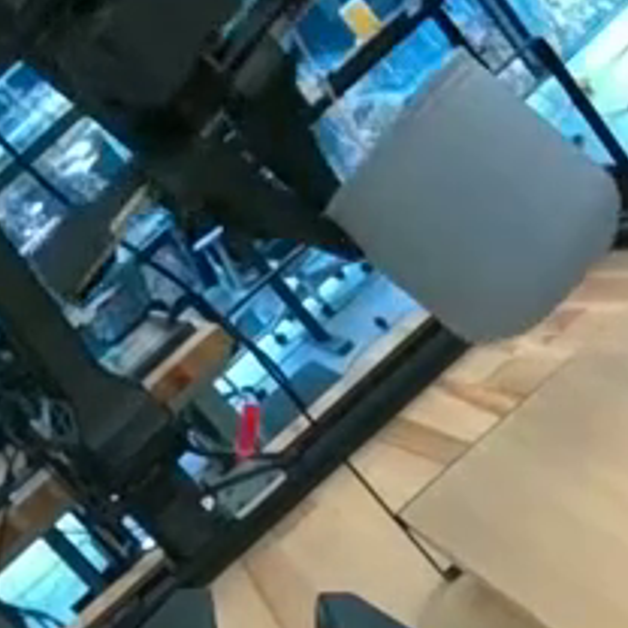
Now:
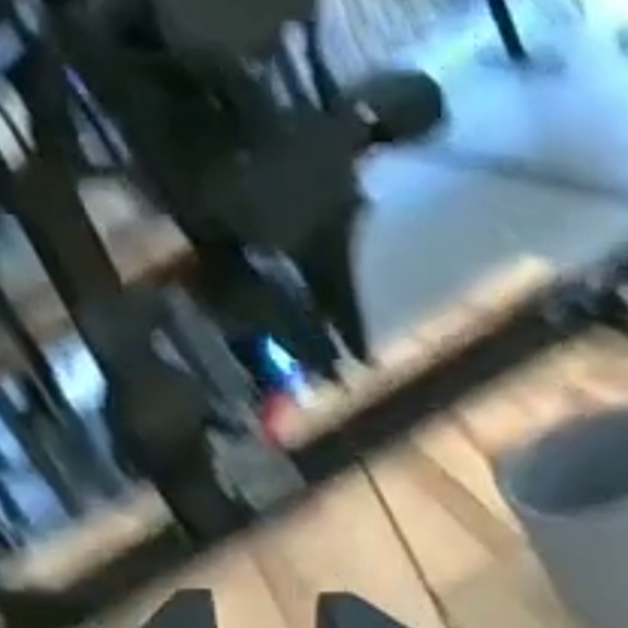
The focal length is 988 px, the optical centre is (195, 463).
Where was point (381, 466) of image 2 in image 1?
[367, 449]
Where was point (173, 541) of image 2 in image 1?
[165, 575]
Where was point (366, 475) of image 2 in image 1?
[351, 468]
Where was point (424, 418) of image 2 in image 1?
[409, 397]
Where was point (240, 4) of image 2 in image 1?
out of view
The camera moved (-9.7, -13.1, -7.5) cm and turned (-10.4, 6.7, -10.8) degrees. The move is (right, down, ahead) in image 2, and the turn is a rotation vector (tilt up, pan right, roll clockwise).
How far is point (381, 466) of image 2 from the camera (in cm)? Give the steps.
Match in image 1: (367, 449)
Lens distortion: small
Without the rotation = (367, 449) rotated by (10.4, -6.7, 10.8) degrees = (269, 292)
Parallax in y = 292 − 466 = -174 px
Pixels from centre = 292 − 463 = -171 px
Depth = (focal length × move down − pixels from centre × move ahead) ÷ parallax = (988 × (-13.1) − (-171) × (-7.5)) ÷ (-174) = (-12942.8 − 1282.5) ÷ (-174) = -14225.3 ÷ (-174) = 81.8 cm
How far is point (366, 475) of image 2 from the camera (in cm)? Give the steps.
Match in image 1: (351, 468)
Lens distortion: small
Without the rotation = (351, 468) rotated by (10.4, -6.7, 10.8) degrees = (249, 307)
Parallax in y = 307 − 475 = -168 px
Pixels from centre = 307 − 463 = -156 px
Depth = (focal length × move down − pixels from centre × move ahead) ÷ parallax = (988 × (-13.1) − (-156) × (-7.5)) ÷ (-168) = (-12942.8 − 1170) ÷ (-168) = -14112.8 ÷ (-168) = 84.0 cm
